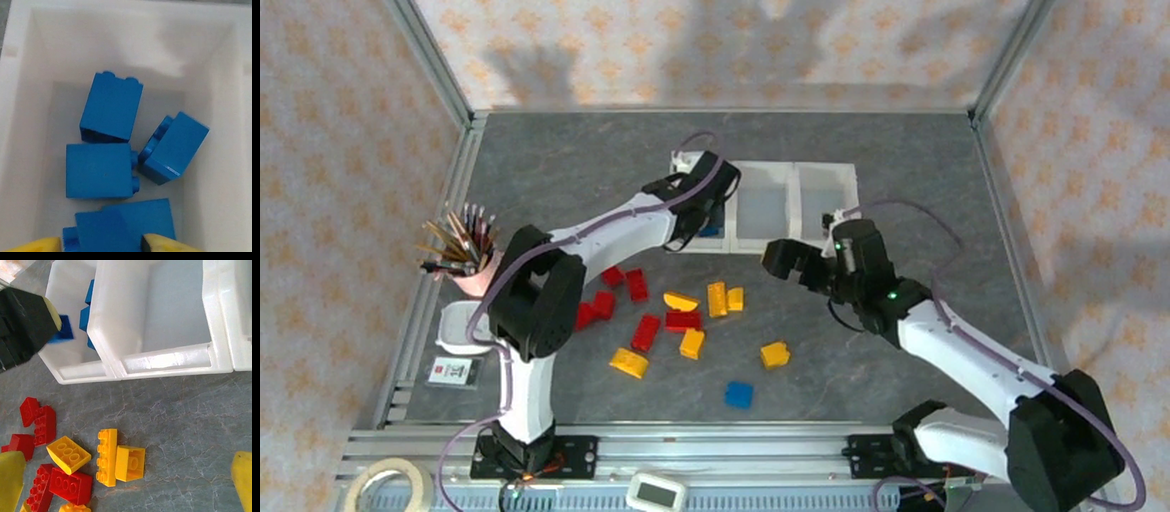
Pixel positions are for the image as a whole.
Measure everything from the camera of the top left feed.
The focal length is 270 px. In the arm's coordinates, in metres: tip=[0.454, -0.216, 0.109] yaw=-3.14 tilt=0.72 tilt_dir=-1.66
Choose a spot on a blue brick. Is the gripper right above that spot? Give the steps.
Blue brick: pixel (109, 240)
Spot straight below the gripper: (98, 249)
Error right in the picture ~ 0.004 m
Error up in the picture ~ 0.003 m
Picture right, in the arm's axes = (cos(yaw), sin(yaw)) = (cos(-3.14), sin(-3.14)) = (-1.000, -0.002)
Picture up, in the arm's axes = (-sin(yaw), cos(yaw)) = (0.002, -1.000)
Move = error right * picture right + error up * picture up = 0.004 * (-1.000, -0.002) + 0.003 * (0.002, -1.000) = (-0.004, -0.003) m
New position = tip + move = (0.454, -0.216) + (-0.004, -0.003) = (0.450, -0.219) m
Length of the move = sqrt((-0.004)**2 + (-0.003)**2) = 0.005 m
Lined up (within 0.02 m)? 0.005 < 0.02, so yes
